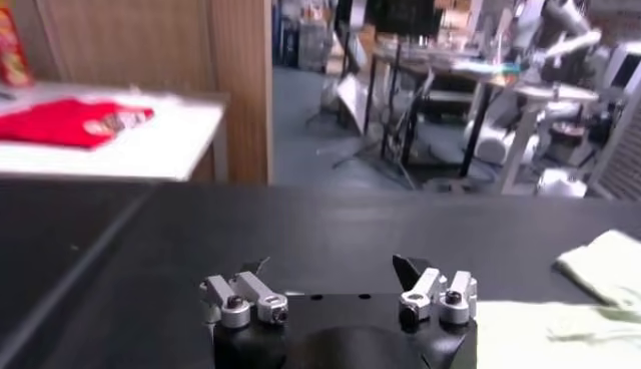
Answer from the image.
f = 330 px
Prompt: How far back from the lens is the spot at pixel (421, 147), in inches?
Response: It's roughly 118.0 inches from the lens.

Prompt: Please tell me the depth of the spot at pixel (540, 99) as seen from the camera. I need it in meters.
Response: That's 1.428 meters.

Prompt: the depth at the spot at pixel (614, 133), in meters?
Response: Close to 1.322 meters.

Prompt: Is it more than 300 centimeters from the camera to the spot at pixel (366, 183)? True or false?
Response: false

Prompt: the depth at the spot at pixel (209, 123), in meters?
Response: About 0.796 meters.

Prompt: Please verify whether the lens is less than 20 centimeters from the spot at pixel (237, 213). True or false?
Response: false

